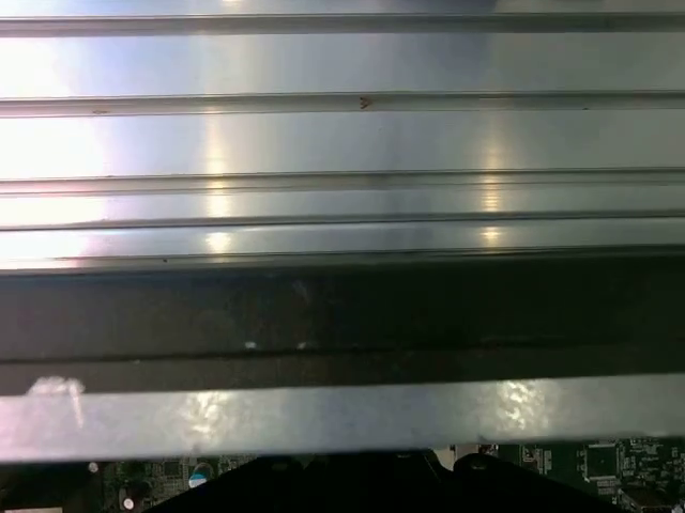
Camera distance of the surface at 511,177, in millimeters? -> approximately 215 millimeters
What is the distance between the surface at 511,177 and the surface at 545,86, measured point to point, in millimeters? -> approximately 50 millimeters
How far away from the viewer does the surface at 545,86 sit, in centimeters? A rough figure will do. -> approximately 21 centimeters
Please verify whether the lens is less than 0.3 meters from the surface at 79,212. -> yes
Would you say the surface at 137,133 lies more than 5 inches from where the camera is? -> yes
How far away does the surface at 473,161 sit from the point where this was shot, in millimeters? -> approximately 213 millimeters
